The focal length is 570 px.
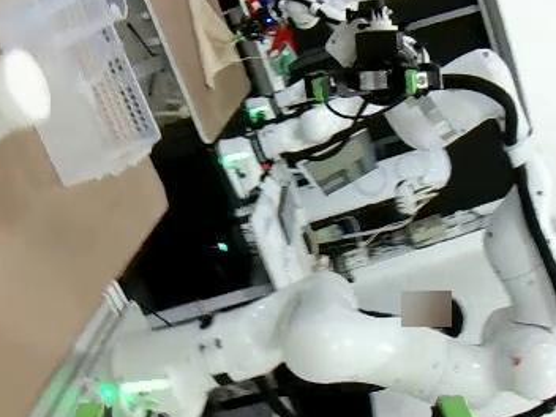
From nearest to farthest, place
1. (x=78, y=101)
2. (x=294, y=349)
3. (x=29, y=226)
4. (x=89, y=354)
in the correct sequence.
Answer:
(x=29, y=226), (x=78, y=101), (x=294, y=349), (x=89, y=354)

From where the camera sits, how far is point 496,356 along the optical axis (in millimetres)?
774

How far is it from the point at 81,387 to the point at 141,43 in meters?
3.367

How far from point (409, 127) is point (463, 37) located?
4116 mm

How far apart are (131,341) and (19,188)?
1.248 ft

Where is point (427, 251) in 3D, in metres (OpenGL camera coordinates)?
(1.290, -0.364, -4.820)

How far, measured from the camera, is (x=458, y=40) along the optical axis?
4.461 meters

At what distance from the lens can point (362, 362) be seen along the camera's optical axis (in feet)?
2.469

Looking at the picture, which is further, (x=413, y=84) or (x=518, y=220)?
(x=518, y=220)

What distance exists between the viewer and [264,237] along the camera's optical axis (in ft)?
6.607

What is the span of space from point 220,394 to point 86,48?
7.622 ft

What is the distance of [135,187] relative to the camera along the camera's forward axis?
879mm

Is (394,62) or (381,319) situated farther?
(381,319)

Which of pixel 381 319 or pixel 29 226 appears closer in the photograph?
pixel 29 226

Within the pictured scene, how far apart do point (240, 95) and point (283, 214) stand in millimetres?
575

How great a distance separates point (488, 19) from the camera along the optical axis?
4.260 m

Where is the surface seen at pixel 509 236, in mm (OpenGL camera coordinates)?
(330, -36, -771)

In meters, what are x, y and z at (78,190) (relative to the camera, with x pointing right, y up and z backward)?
(-0.256, 0.026, -0.705)

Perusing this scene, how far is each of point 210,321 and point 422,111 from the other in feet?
1.456

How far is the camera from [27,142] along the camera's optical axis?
0.625 meters

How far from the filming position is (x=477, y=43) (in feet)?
14.587

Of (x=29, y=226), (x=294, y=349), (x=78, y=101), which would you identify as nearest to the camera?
(x=29, y=226)

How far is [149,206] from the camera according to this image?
0.904m
